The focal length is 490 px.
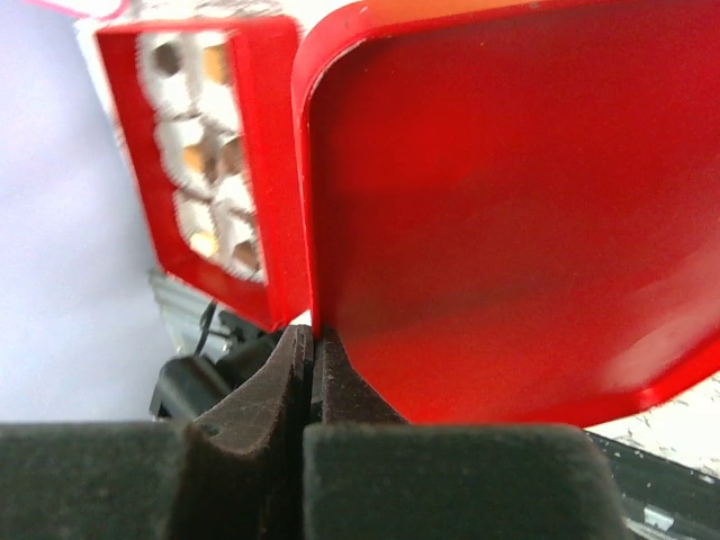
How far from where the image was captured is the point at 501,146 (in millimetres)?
95

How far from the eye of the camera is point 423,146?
0.090 m

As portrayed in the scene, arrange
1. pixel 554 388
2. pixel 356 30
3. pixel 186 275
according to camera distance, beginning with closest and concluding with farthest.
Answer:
pixel 356 30, pixel 554 388, pixel 186 275

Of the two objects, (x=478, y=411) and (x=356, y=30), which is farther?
(x=478, y=411)

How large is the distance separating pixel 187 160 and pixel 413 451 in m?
0.499

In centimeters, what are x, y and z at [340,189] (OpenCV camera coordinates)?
(-0.4, -1.6, 9.6)

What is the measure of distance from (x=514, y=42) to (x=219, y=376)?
0.463m

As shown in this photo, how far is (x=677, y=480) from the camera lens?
310mm

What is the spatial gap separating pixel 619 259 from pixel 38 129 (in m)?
0.674

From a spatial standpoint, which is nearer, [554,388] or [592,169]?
[592,169]

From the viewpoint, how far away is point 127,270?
705 millimetres

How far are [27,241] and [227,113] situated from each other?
0.374 metres

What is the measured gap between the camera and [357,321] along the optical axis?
139mm

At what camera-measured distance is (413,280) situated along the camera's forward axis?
12.7 cm

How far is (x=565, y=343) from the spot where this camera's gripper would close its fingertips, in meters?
0.089

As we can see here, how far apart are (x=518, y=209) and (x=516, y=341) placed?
6.8cm

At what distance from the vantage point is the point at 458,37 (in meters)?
0.074

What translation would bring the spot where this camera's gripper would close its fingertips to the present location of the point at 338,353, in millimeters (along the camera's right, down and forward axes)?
(8, 0, -35)

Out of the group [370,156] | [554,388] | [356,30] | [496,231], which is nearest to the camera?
[356,30]

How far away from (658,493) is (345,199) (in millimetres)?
338

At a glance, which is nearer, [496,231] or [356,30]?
[356,30]

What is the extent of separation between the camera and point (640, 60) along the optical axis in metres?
0.087

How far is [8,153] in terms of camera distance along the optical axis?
1.858ft

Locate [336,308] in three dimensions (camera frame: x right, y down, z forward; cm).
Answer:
(-0.6, 1.1, 13.2)

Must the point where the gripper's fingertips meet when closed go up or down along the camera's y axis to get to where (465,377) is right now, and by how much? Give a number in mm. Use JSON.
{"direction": "down", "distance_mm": 20}

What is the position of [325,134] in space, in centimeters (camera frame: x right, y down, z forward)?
(-0.6, -2.3, 8.4)

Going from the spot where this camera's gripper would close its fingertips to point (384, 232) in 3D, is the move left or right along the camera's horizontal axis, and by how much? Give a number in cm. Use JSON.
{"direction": "right", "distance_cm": 1.8}
